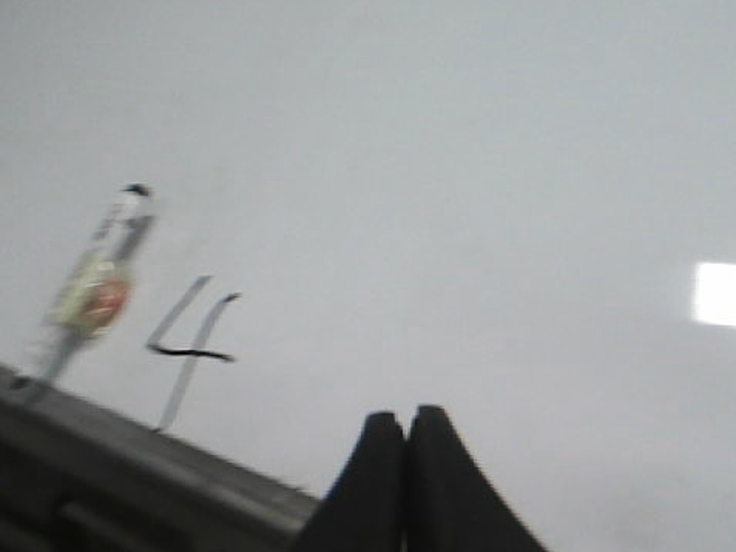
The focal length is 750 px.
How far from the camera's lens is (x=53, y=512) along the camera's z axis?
56.5 cm

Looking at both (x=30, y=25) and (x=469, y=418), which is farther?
(x=30, y=25)

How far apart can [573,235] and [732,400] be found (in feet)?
0.334

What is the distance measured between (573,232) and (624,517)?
0.425 ft

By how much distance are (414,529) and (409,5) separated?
431mm

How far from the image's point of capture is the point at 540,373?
1.058ft

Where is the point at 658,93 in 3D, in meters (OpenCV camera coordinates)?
(0.142, -0.090, 0.362)

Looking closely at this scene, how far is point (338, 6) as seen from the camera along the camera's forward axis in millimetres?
504

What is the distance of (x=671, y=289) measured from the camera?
0.314m

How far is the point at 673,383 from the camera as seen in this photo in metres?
0.296

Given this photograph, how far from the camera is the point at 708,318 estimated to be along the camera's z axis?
0.302 metres

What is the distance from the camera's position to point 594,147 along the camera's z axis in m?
0.364

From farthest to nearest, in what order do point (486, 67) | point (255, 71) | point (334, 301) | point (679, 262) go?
point (255, 71)
point (486, 67)
point (334, 301)
point (679, 262)

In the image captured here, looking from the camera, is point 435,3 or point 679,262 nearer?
point 679,262

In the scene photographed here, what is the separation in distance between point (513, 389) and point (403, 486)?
0.794 ft

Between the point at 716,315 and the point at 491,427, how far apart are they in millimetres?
103

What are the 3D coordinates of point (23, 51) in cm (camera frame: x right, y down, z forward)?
(-29.0, -19.0, 66.1)

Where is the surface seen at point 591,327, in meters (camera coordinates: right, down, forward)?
(0.097, 0.022, 0.322)

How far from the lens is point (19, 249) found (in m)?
0.529

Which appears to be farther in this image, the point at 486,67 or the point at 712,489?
the point at 486,67

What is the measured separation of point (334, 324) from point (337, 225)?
6.0cm

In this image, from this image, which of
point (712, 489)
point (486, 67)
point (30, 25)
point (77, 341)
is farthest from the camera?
point (30, 25)

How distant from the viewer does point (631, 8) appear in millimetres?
394
